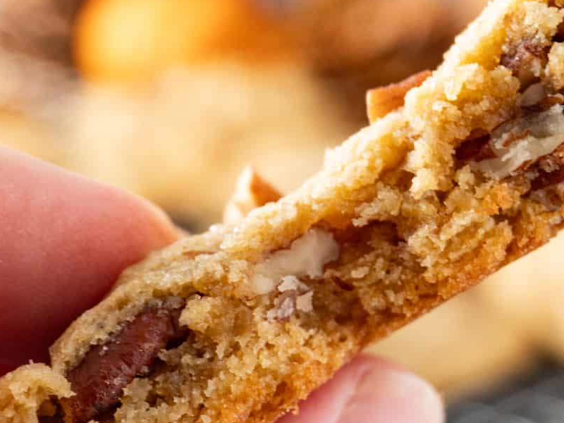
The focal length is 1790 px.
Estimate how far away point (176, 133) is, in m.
0.48
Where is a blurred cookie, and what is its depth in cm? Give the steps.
Position in the image: (204, 133)
Edges: (72, 151), (338, 115)
Span in the image = √((338 - 72)² + (151 - 115)²) = 268 px
Real span ≈ 7.2 cm
Distance = focal length · real span / span in the image = 1790 · 7.2 / 268 = 48.1 cm
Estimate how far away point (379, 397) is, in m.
0.29
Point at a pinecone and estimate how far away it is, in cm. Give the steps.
Position in the image: (369, 27)
Edges: (292, 24), (456, 32)
Span in the image = √((456 - 292)² + (32 - 24)²) = 164 px
Real span ≈ 4.7 cm
Distance = focal length · real span / span in the image = 1790 · 4.7 / 164 = 51.3 cm
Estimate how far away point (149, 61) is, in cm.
50.5
